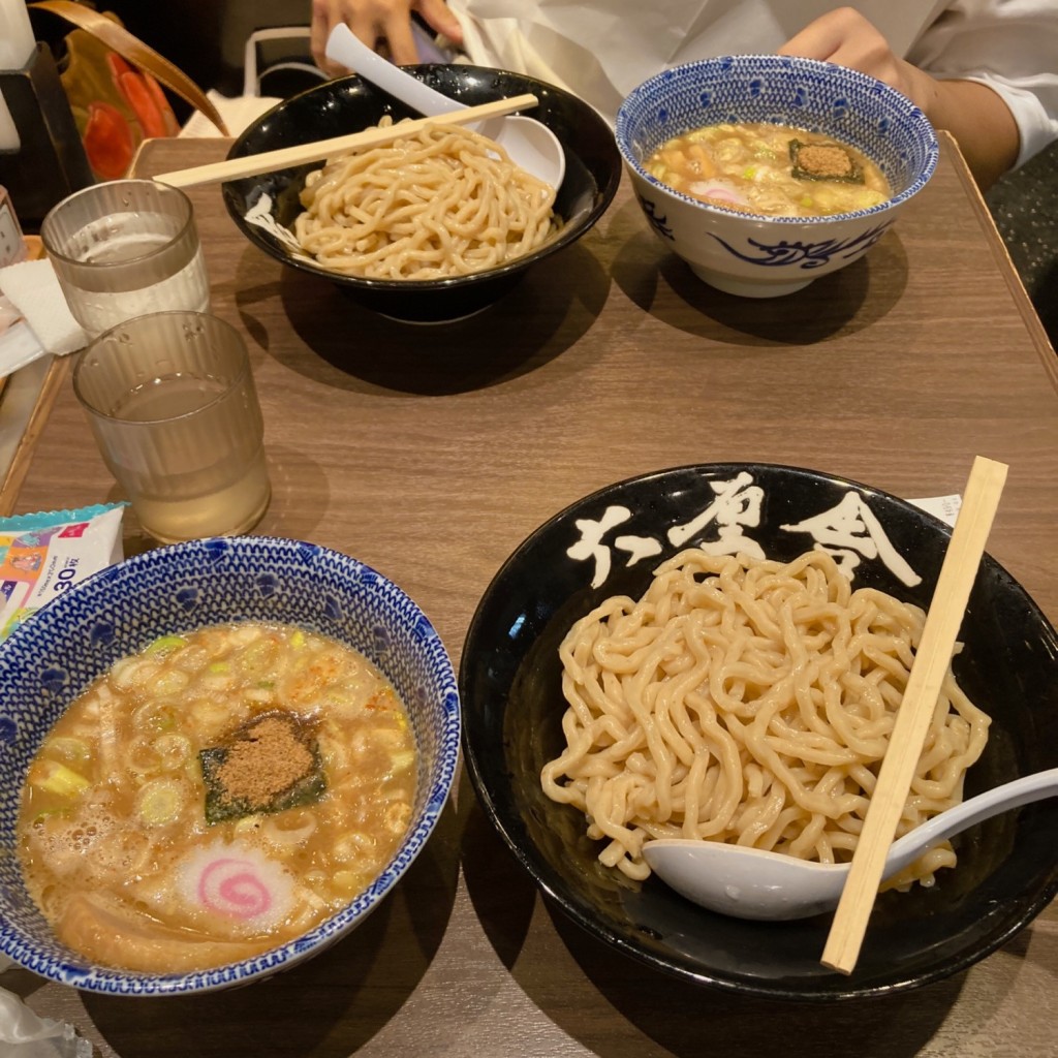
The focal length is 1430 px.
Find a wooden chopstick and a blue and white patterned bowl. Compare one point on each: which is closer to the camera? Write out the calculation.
Wooden chopstick: at (914, 710), depth ≈ 53.0 cm
Blue and white patterned bowl: at (775, 102), depth ≈ 83.0 cm
Compare the depths: 53.0 < 83.0
Closer to the camera: wooden chopstick
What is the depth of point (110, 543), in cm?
61.5
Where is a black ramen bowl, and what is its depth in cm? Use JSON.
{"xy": [366, 113], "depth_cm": 83.0}
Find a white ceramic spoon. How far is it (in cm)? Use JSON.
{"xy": [433, 102], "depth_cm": 82.4}
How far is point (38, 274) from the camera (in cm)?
76.4
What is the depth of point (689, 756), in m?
0.55
